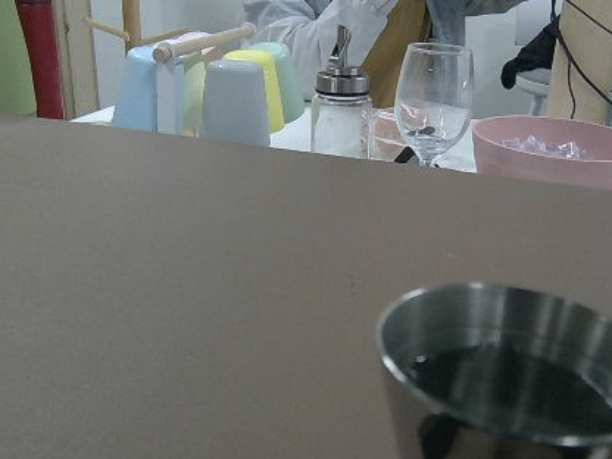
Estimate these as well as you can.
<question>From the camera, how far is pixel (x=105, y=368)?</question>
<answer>303mm</answer>
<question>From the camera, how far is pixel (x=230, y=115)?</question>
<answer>693mm</answer>
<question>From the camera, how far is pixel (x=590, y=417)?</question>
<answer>118mm</answer>
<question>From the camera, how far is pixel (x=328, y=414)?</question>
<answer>276mm</answer>
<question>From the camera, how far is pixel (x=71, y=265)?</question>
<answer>395mm</answer>
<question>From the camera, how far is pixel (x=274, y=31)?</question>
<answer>1300mm</answer>
